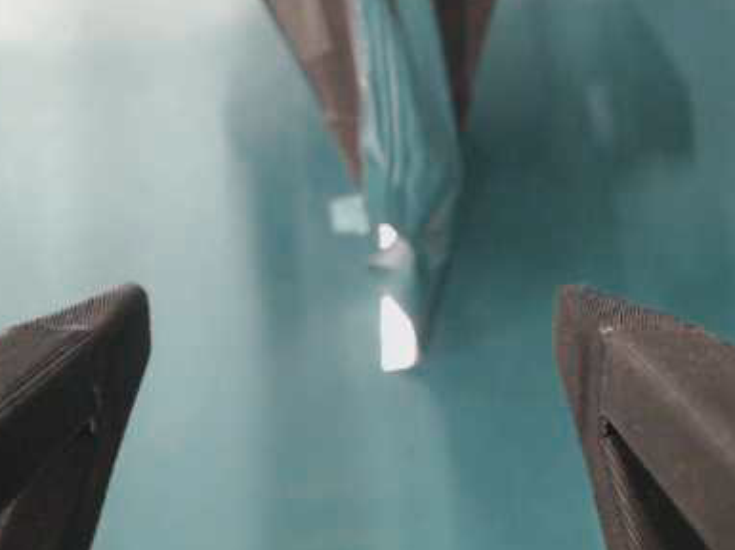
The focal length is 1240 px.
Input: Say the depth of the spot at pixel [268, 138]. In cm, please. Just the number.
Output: 44.0
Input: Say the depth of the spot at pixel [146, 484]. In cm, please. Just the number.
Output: 40.0
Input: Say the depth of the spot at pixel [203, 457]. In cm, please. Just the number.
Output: 40.3
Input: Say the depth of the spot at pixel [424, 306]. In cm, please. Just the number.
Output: 40.7
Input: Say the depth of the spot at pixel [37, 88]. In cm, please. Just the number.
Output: 44.8
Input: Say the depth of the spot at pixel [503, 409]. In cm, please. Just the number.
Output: 40.6
